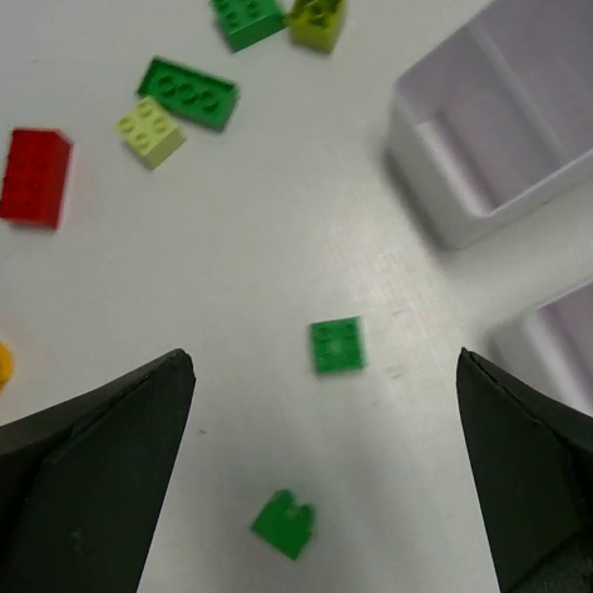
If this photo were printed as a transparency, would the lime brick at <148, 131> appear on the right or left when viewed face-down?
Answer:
right
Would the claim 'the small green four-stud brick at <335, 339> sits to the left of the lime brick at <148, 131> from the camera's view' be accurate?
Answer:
no
